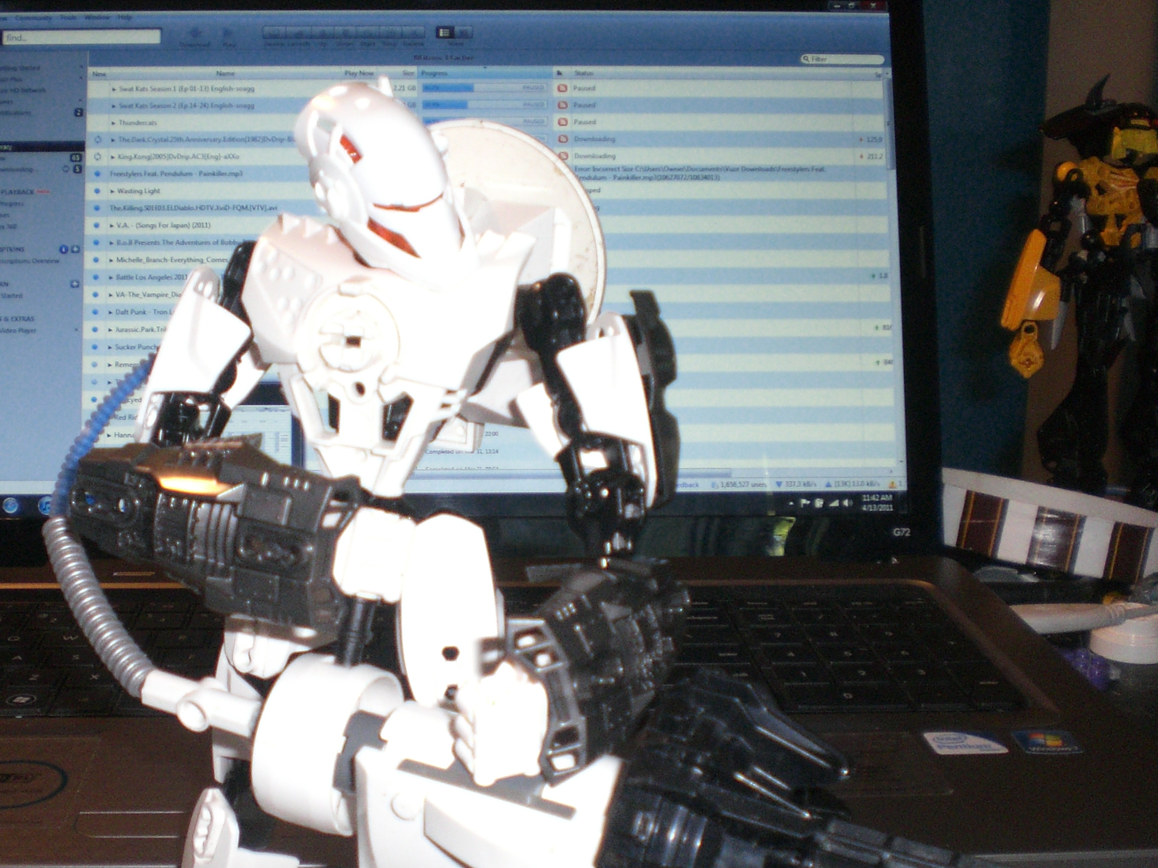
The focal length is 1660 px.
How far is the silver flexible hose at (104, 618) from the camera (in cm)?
35.5
